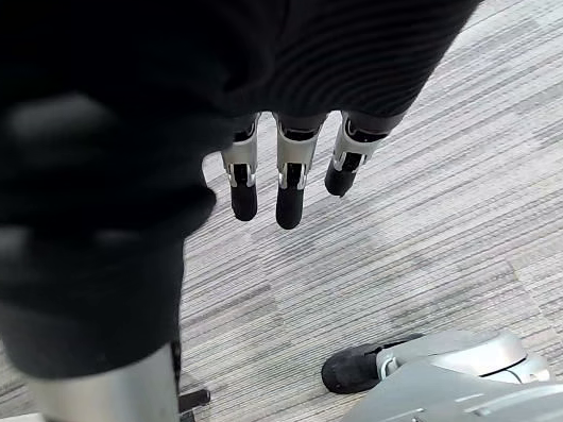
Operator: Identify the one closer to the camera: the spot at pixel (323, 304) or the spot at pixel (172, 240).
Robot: The spot at pixel (172, 240)
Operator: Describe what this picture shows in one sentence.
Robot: A close-up view of a dark robotic hand with silver and black fingers above a grey, streaky floor, with a white and grey mechanical part ending in a black tip at the lower right.
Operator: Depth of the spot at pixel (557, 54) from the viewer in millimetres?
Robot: 586 mm
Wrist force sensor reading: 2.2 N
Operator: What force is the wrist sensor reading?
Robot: The wrist force sensor reads 2.2 N.
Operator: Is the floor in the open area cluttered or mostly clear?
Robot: Mostly clear
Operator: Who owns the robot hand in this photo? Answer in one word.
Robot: Unknown
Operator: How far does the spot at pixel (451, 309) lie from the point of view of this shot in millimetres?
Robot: 503 mm
